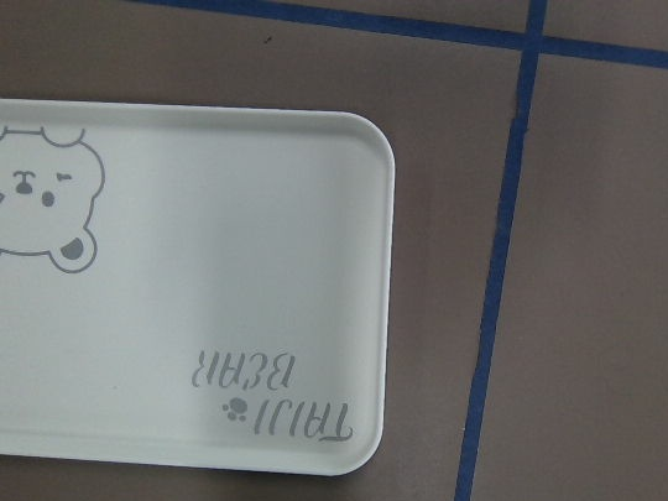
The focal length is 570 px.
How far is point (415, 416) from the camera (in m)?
0.364
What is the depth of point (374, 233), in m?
0.353
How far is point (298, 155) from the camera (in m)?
0.351
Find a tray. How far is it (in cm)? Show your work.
Position in the image: (196, 252)
Endpoints: (183, 464), (198, 106)
Apparent size = √((198 − 183)² + (464 − 106)²) = 358 px
Physical size ≈ 22.5 cm
Depth = focal length × physical size ÷ apparent size = 570 × 22.5 ÷ 358 = 35.8 cm
